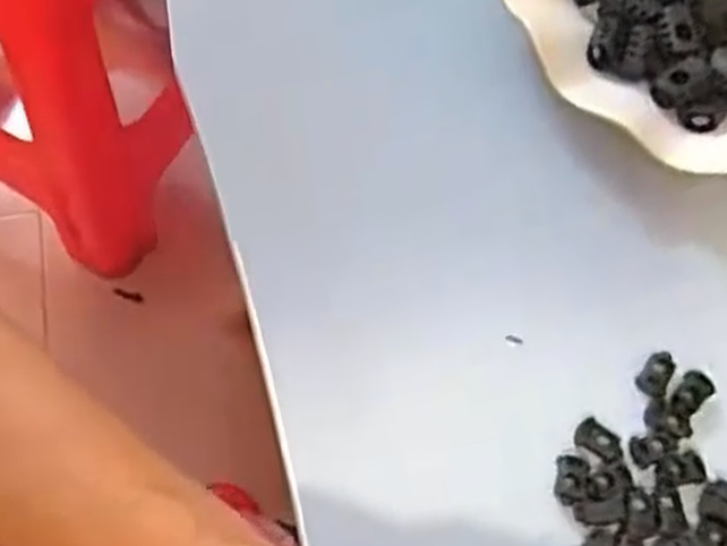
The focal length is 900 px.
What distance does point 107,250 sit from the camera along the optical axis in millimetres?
1082

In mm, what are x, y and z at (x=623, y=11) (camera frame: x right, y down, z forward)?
(100, -102, 346)

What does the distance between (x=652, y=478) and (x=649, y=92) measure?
0.14m

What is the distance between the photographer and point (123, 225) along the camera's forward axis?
106.0 cm

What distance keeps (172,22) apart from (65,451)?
0.34 metres

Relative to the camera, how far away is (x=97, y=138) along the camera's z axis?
0.98 metres

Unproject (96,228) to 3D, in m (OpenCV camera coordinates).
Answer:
(-0.320, -0.055, 1.065)

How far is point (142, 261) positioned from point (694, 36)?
836 mm

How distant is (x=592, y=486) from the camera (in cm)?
30.3

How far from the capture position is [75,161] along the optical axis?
1.01 metres

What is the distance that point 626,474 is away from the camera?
0.30 metres

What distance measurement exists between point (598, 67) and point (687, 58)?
0.03 meters

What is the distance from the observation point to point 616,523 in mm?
300

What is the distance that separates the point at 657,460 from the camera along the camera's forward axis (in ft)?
1.02

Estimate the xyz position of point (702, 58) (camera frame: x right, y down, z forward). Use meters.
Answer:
(0.129, -0.083, 0.346)

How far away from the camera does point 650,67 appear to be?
1.136 feet
